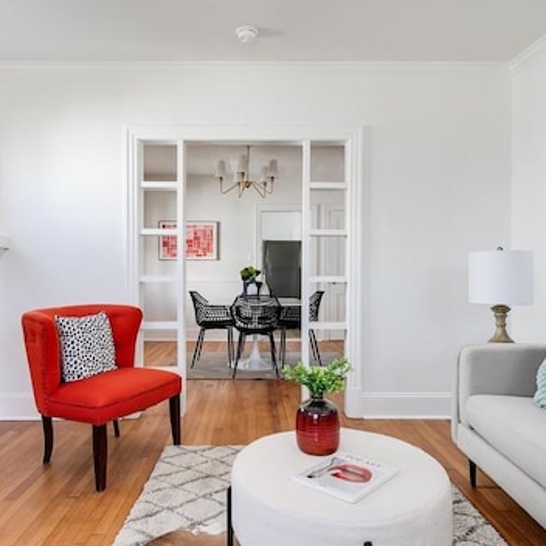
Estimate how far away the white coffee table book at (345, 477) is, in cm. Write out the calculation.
Endpoints: (295, 479), (396, 470)
Actual size ≈ 32.5 cm
Apparent size = √((396 − 295)² + (479 − 470)²) = 101 px
Focal length ≈ 450 px
Depth = focal length × actual size ÷ apparent size = 450 × 32.5 ÷ 101 = 144.8 cm
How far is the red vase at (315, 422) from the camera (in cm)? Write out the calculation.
Endpoints: (317, 395), (317, 456)
Actual size ≈ 22.1 cm
Apparent size = 456 − 395 = 61 px
Depth = focal length × actual size ÷ apparent size = 450 × 22.1 ÷ 61 = 163.0 cm
